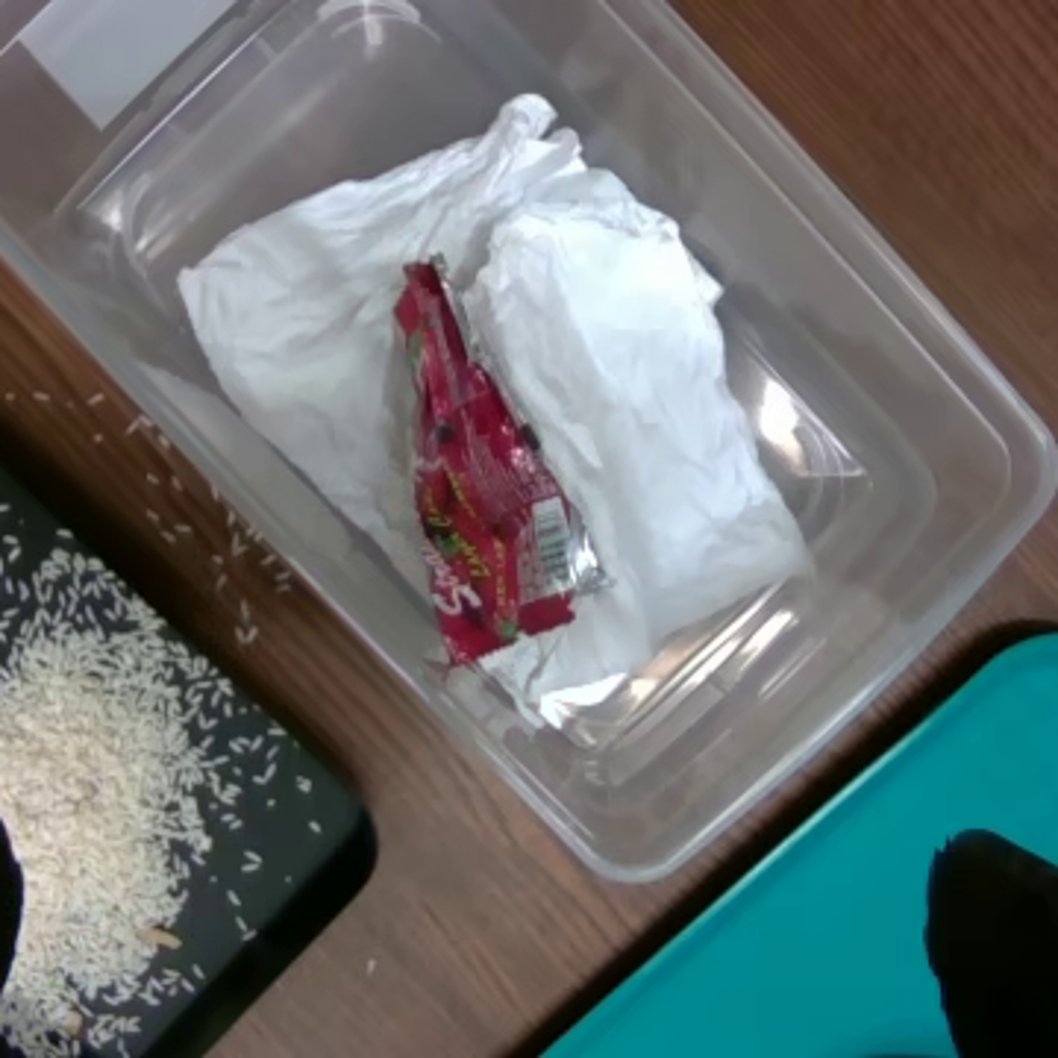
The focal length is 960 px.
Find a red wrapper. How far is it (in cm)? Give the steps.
Position in the image: (512, 556)
Edge pixels: (409, 269), (530, 634)
Apparent size = √((530 - 409)² + (634 - 269)²) = 385 px
Real size ≈ 13.0 cm
Depth = focal length × real size / apparent size = 960 × 13.0 / 385 = 32.4 cm
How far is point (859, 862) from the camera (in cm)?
37.9
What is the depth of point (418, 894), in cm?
37.6
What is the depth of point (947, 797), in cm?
38.1
